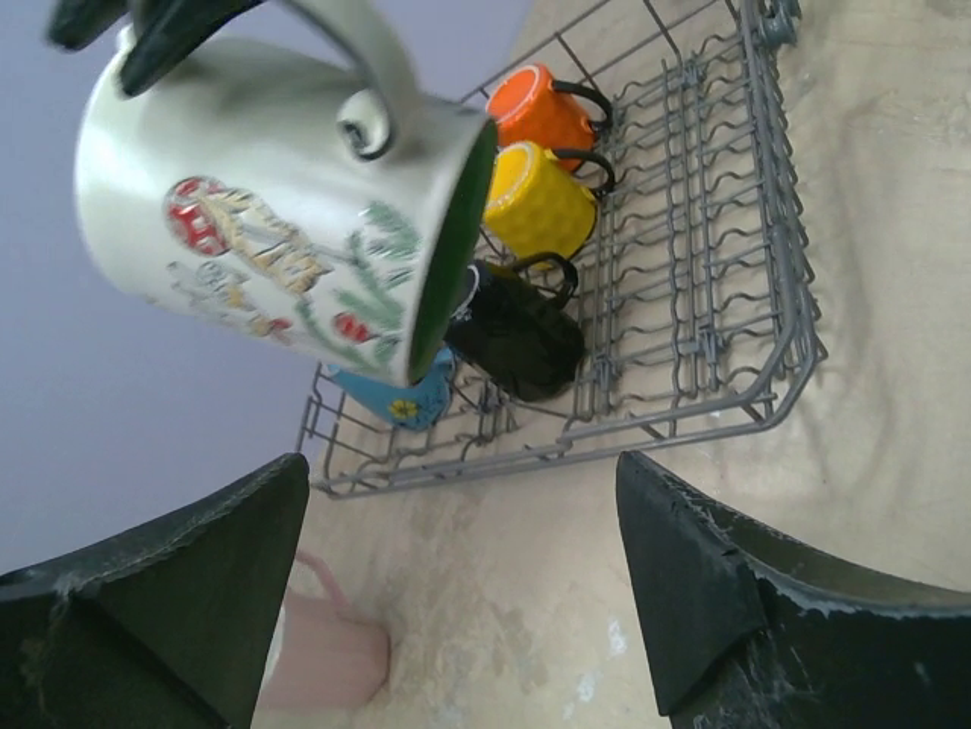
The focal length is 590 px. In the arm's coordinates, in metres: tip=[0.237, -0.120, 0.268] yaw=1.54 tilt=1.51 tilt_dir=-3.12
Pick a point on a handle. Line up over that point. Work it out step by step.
Handle: pixel (571, 277)
Going straight down, the gripper lands at: (803, 642)
Gap right in the picture ≈ -0.085 m
Gap up in the picture ≈ 0.296 m
Picture right, in the arm's axes = (cos(yaw), sin(yaw)) = (cos(1.54), sin(1.54)) = (0.031, 1.000)
Picture up, in the arm's axes = (-sin(yaw), cos(yaw)) = (-1.000, 0.031)
Move = gap right × picture right + gap up × picture up = -0.085 × (0.031, 1.000) + 0.296 × (-1.000, 0.031) = (-0.299, -0.076) m
New position = tip + move = (0.237, -0.120) + (-0.299, -0.076) = (-0.062, -0.196) m
Length of the move = √((-0.299)² + (-0.076)²) = 0.309 m
Lined up to begin with (within 0.02 m)? 0.309 ≥ 0.02, so no
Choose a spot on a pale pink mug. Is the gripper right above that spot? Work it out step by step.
Pale pink mug: pixel (328, 659)
Going straight down, the gripper lands at: (803, 642)
Gap right in the picture ≈ -0.309 m
Gap up in the picture ≈ 0.024 m (as if seen from straight overhead; perspective puts the point's pixel below the landing spot)
Picture right, in the arm's axes = (cos(yaw), sin(yaw)) = (cos(1.54), sin(1.54)) = (0.031, 1.000)
Picture up, in the arm's axes = (-sin(yaw), cos(yaw)) = (-1.000, 0.031)
Move = gap right × picture right + gap up × picture up = -0.309 × (0.031, 1.000) + 0.024 × (-1.000, 0.031) = (-0.034, -0.308) m
New position = tip + move = (0.237, -0.120) + (-0.034, -0.308) = (0.203, -0.428) m
Length of the move = √((-0.034)² + (-0.308)²) = 0.310 m
Lined up (within 0.02 m)? 0.310 ≥ 0.02, so no
